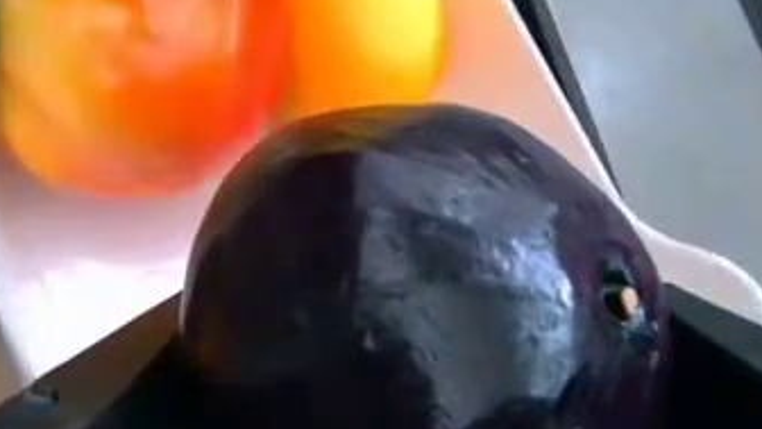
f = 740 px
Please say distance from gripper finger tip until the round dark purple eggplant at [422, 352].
About 0.039 m.

